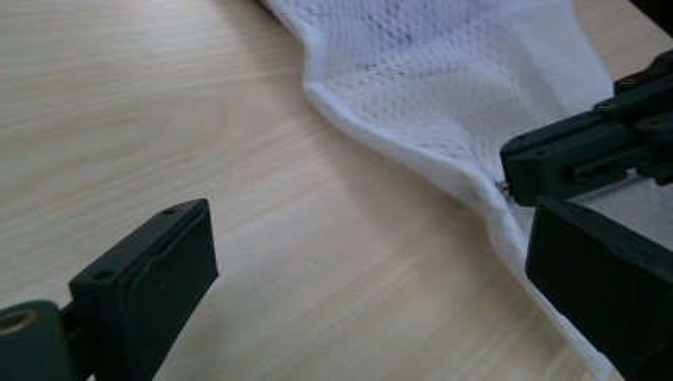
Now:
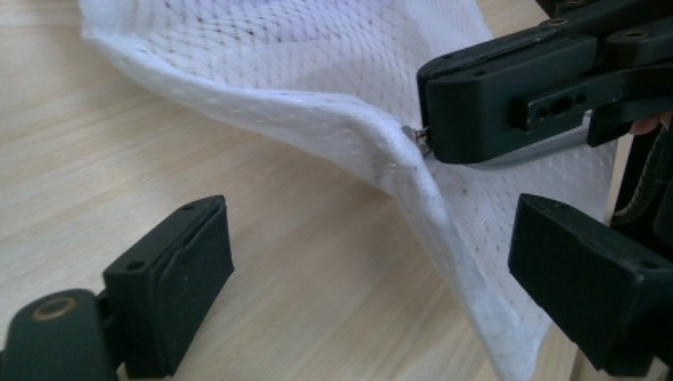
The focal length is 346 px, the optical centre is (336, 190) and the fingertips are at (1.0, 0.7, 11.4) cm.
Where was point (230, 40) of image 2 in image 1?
[388, 80]
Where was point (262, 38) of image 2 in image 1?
[409, 76]
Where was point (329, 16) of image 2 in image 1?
[456, 54]
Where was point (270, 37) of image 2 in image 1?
[415, 75]
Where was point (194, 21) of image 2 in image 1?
[364, 69]
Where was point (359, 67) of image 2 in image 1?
[480, 92]
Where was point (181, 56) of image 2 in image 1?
[356, 94]
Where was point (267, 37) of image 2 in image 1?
[412, 75]
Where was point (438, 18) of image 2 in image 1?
[547, 47]
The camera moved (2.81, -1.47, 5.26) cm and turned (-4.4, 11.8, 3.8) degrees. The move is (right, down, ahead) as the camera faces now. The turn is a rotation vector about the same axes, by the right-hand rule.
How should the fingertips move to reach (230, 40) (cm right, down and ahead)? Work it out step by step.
Same point in image 1: (388, 80)
Lens distortion: small
With the camera's turn undone = (388, 80) rotated by (4.4, -11.8, -3.8) degrees = (308, 50)
Shift in x = 308 - 230 = 78 px
Pixels from centre = 308 - 336 = -28 px
Depth = (focal length * move right - pixels from centre * move ahead) / shift = (346 * 2.81 - (-28) * 5.26) / 78 = (972.26 - (-147.28)) / 78 = 1119.54 / 78 = 14.4 cm
Right of the camera = (x - centre x) * depth / focal length = (230 - 336) * 14.4 / 346 = -4.4 cm
Down from the camera = (y - centre y) * depth / focal length = (40 - 190) * 14.4 / 346 = -6.2 cm
From the fingertips = (right, down, depth) - fingertips = (-4.4, -6.2, 14.4) - (1.0, 0.7, 11.4) = (-5.4, -6.9, 3.0) cm
Between the fingers? no
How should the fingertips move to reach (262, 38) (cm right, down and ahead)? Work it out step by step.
Same point in image 1: (409, 76)
Lens distortion: small
With the camera's turn undone = (409, 76) rotated by (4.4, -11.8, -3.8) degrees = (329, 46)
Shift in x = 329 - 262 = 67 px
Pixels from centre = 329 - 336 = -7 px
Depth = (focal length * move right - pixels from centre * move ahead) / shift = (346 * 2.81 - (-7) * 5.26) / 67 = (972.26 - (-36.82)) / 67 = 1009.08 / 67 = 15.1 cm
Right of the camera = (x - centre x) * depth / focal length = (262 - 336) * 15.1 / 346 = -3.2 cm
Down from the camera = (y - centre y) * depth / focal length = (38 - 190) * 15.1 / 346 = -6.6 cm
From the fingertips = (right, down, depth) - fingertips = (-3.2, -6.6, 15.1) - (1.0, 0.7, 11.4) = (-4.2, -7.3, 3.7) cm
Between the fingers? no
